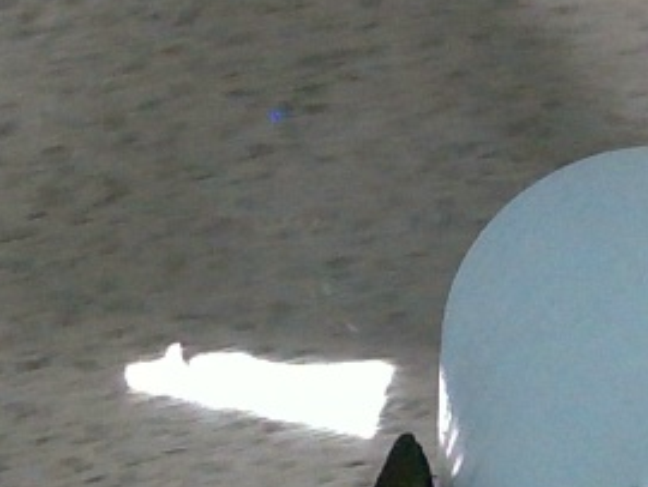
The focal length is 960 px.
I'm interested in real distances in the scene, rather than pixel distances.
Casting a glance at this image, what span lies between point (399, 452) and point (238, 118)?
0.081 m

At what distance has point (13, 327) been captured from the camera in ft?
0.515

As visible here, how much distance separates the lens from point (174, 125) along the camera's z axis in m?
0.159

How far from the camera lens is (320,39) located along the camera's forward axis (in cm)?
16.3

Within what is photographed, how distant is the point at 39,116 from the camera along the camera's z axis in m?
0.153

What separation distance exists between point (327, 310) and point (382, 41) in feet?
0.156

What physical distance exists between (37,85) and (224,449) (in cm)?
6.9

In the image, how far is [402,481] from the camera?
3.44 inches

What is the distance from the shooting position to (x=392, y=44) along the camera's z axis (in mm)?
166

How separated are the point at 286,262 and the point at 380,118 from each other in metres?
0.030

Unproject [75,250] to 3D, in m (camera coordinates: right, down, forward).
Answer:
(-0.041, 0.001, 0.158)

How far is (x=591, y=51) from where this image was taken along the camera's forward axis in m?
0.176

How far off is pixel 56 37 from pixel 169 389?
0.061 m

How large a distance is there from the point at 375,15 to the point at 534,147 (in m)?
0.038

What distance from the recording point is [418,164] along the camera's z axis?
171 mm

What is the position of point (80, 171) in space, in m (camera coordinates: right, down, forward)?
(-0.039, -0.011, 0.156)

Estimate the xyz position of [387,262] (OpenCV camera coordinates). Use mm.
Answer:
(11, 4, 172)

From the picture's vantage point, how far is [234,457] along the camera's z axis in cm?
17.0
